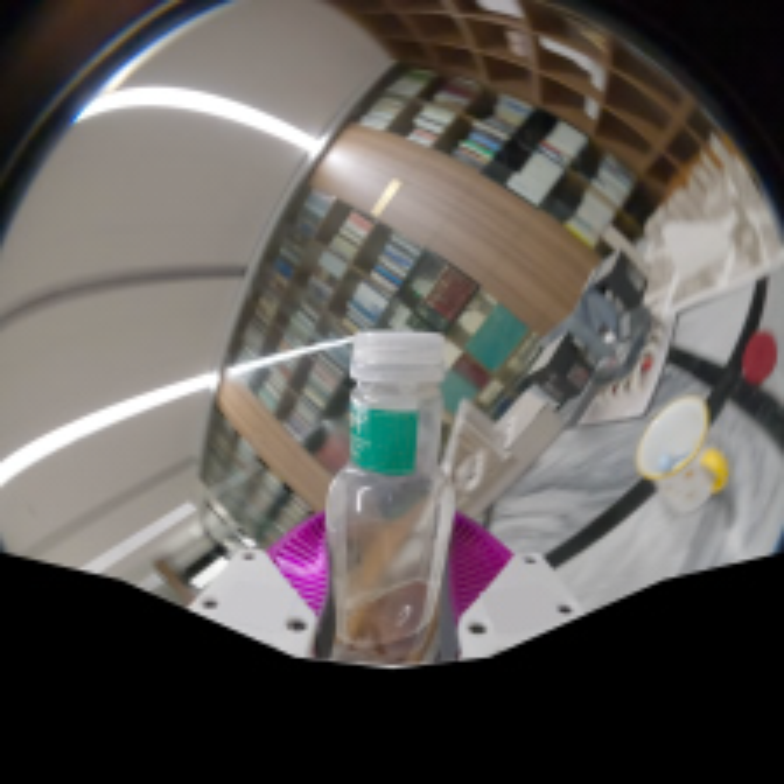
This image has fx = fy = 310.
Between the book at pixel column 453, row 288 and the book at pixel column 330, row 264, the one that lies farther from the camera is the book at pixel column 330, row 264.
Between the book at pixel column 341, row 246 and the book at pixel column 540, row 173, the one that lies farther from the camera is the book at pixel column 341, row 246.
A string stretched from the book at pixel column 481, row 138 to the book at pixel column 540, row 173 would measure 54.0 cm.
